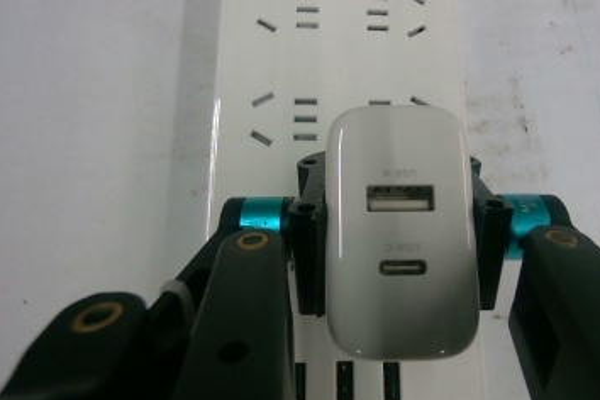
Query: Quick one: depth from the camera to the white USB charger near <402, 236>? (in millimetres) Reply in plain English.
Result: The estimated depth of the white USB charger near <402, 236> from the camera is 85 millimetres.
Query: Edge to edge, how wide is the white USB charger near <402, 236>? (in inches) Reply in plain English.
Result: The width across the white USB charger near <402, 236> works out to 1.3 inches.
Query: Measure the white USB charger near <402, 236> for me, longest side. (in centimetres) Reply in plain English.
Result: The length of the white USB charger near <402, 236> is about 6.0 centimetres.
